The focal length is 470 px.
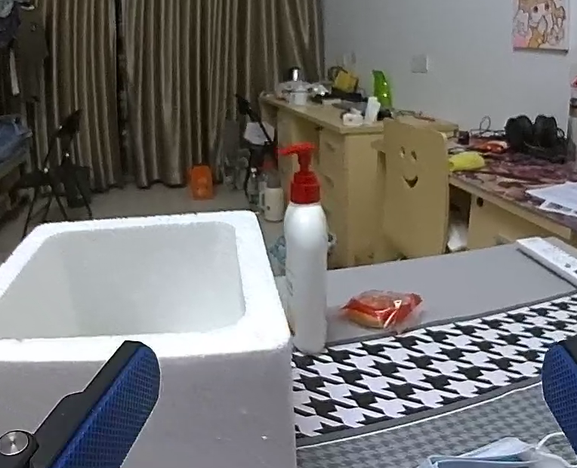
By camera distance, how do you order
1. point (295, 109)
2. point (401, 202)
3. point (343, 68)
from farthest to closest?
point (343, 68), point (295, 109), point (401, 202)

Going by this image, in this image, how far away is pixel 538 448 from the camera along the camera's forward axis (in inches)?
11.27

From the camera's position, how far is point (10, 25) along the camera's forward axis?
2.366m

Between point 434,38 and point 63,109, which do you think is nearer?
point 434,38

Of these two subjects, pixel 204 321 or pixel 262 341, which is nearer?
pixel 262 341

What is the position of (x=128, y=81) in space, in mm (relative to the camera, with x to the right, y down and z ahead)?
(-1345, -1215, 3519)

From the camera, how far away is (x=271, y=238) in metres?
2.762

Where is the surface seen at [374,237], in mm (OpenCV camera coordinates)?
(381, 17, 2054)

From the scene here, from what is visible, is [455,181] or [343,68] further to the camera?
[343,68]

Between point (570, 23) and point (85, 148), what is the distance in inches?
139.28

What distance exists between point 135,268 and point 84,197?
3169mm

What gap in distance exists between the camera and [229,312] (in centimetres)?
34.6

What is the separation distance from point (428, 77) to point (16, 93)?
2.863 meters

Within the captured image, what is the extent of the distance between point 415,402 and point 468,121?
1824 millimetres

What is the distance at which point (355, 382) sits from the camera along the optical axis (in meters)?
0.406

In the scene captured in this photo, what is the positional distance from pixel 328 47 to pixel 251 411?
12.393 ft

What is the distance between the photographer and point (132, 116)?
3.619m

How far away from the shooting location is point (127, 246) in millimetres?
330

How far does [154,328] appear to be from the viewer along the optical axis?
0.353 m

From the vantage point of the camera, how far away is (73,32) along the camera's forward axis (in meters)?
3.245

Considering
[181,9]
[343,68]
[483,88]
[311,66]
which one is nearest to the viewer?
[483,88]

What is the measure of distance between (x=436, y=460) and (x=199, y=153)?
3.810 metres

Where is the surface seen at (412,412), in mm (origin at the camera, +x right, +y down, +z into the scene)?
(101, 152, 362)
